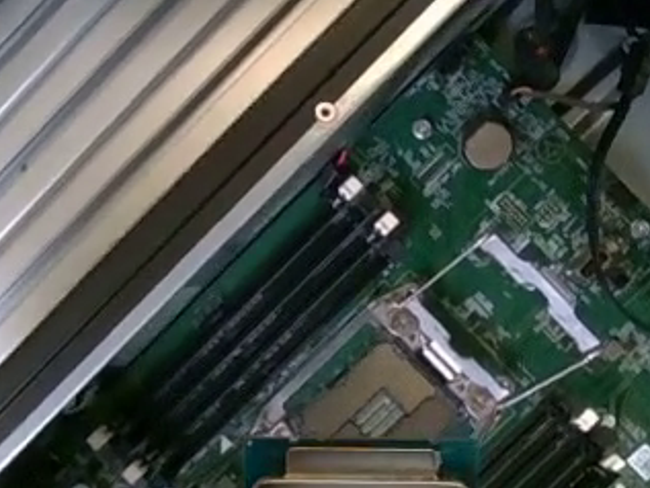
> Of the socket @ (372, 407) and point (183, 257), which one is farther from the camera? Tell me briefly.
Looks like the socket @ (372, 407).
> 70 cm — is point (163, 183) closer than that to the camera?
Yes
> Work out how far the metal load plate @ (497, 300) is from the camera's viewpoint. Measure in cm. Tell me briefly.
Roughly 34.6 cm.
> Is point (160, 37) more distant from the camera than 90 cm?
No
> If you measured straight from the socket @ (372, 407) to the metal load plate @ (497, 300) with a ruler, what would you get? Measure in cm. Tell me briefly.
~7.0 cm
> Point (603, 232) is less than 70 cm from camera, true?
Yes
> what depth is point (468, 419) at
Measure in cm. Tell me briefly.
34.1 cm, roughly.
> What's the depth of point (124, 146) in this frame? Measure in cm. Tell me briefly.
Close to 37.4 cm.
